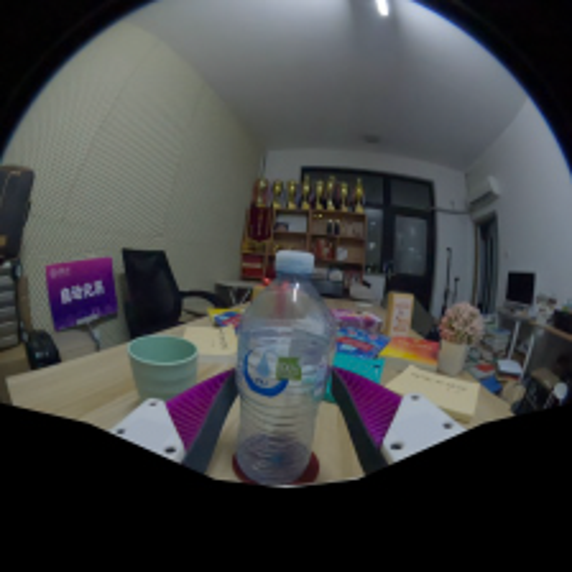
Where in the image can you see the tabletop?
(90, 384)

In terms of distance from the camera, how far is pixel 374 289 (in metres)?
3.152

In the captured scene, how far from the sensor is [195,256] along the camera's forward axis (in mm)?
2296

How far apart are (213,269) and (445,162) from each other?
4009 mm

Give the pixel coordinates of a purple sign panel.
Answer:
(82, 292)

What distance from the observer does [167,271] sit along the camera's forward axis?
4.968 feet

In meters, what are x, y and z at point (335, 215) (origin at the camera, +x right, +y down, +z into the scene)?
(0.699, -0.997, 3.072)

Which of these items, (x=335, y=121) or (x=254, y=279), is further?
(x=254, y=279)

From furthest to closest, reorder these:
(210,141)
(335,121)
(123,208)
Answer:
(335,121) > (210,141) > (123,208)

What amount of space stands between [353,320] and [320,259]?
2453mm

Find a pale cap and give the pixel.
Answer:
(294, 264)

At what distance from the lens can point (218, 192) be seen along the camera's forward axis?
96.25 inches

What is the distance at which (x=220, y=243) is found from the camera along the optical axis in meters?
2.746

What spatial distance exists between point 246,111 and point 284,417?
3.210m

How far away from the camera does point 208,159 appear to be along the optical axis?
2085mm

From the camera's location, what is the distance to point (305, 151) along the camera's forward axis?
3260 millimetres

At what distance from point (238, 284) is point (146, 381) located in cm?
274.8

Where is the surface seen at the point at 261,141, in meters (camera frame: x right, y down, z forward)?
(-0.420, -2.337, 3.088)

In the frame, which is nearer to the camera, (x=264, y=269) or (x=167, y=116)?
(x=167, y=116)

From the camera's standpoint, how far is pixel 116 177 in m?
1.096
